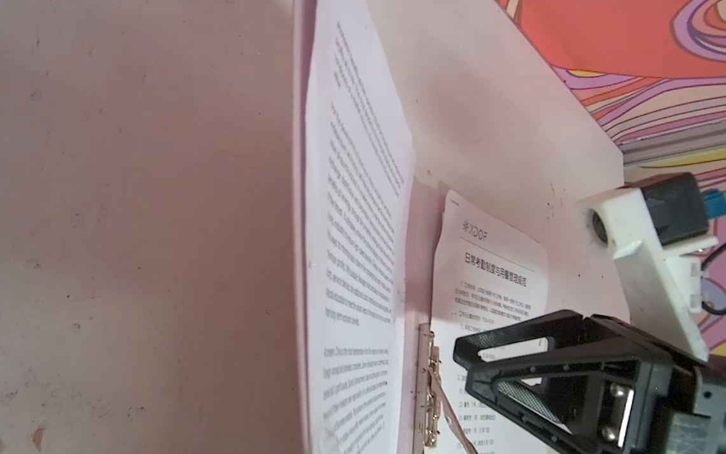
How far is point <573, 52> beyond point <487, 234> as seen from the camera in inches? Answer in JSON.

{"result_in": 8.1}

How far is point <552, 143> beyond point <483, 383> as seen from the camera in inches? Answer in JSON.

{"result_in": 12.5}

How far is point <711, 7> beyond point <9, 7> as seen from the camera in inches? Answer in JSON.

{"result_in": 16.4}

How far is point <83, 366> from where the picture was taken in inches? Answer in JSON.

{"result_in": 6.4}

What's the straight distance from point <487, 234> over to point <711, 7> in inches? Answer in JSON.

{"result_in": 15.6}

